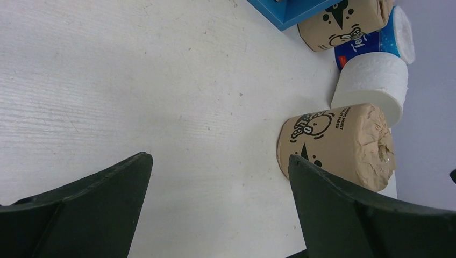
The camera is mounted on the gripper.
Input: how far in front of the tool tip is the printed tan roll @ (339, 137), along the approach
Answer in millimetres. Use a full sentence.
Output: Along where the gripper points, the separation between its tips and the printed tan roll @ (339, 137) is 83 mm.
Input: distance from fingertips to the white roll @ (372, 83), in millimetres? Use a full sentence.
Output: Measured at the fingertips, my distance to the white roll @ (372, 83) is 346 mm.
Input: Is the gripper more to the left than the printed tan roll @ (339, 137) is? (yes/no)
Output: yes
